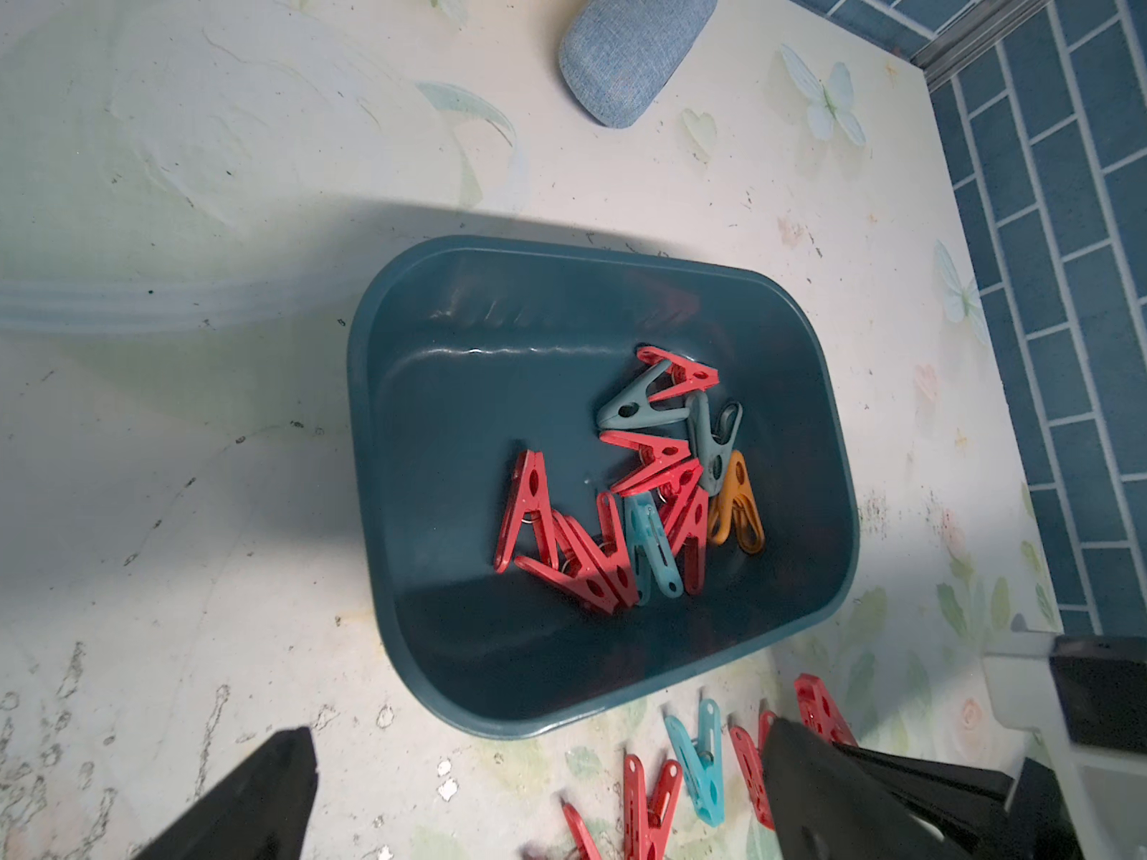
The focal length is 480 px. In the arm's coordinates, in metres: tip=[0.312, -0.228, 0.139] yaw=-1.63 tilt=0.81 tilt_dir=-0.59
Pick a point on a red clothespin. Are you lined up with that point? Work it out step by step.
Red clothespin: at (527, 503)
Where the gripper would land if lowered straight down: (443, 670)
Offset right in the image ≈ 0.053 m
Offset up in the image ≈ 0.056 m
Image right, in the arm's axes = (cos(yaw), sin(yaw)) = (cos(-1.63), sin(-1.63)) = (-0.059, -0.998)
Image up, in the arm's axes = (-sin(yaw), cos(yaw)) = (0.998, -0.059)
Move = offset right · image right + offset up · image up = 0.053 · (-0.059, -0.998) + 0.056 · (0.998, -0.059) = (0.053, -0.056) m
New position = tip + move = (0.312, -0.228) + (0.053, -0.056) = (0.365, -0.284) m
Distance to move = √(0.053² + (-0.056)²) = 0.077 m
Lined up (within 0.02 m)? 0.077 ≥ 0.02, so no
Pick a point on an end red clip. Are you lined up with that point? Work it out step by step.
End red clip: at (819, 709)
Where the gripper would land if lowered straight down: (443, 670)
Offset right in the image ≈ 0.255 m
Offset up in the image ≈ -0.053 m
Image right, in the arm's axes = (cos(yaw), sin(yaw)) = (cos(-1.63), sin(-1.63)) = (-0.059, -0.998)
Image up, in the arm's axes = (-sin(yaw), cos(yaw)) = (0.998, -0.059)
Move = offset right · image right + offset up · image up = 0.255 · (-0.059, -0.998) + (-0.053) · (0.998, -0.059) = (-0.068, -0.251) m
New position = tip + move = (0.312, -0.228) + (-0.068, -0.251) = (0.244, -0.479) m
Distance to move = √((-0.068)² + (-0.251)²) = 0.260 m
Lined up (within 0.02 m)? 0.260 ≥ 0.02, so no
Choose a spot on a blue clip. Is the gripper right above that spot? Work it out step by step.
Blue clip: at (646, 539)
Where the gripper would land if lowered straight down: (443, 670)
Offset right in the image ≈ 0.117 m
Offset up in the image ≈ 0.041 m
Image right, in the arm's axes = (cos(yaw), sin(yaw)) = (cos(-1.63), sin(-1.63)) = (-0.059, -0.998)
Image up, in the arm's axes = (-sin(yaw), cos(yaw)) = (0.998, -0.059)
Move = offset right · image right + offset up · image up = 0.117 · (-0.059, -0.998) + 0.041 · (0.998, -0.059) = (0.034, -0.119) m
New position = tip + move = (0.312, -0.228) + (0.034, -0.119) = (0.346, -0.347) m
Distance to move = √(0.034² + (-0.119)²) = 0.124 m
Lined up (within 0.02 m)? 0.124 ≥ 0.02, so no
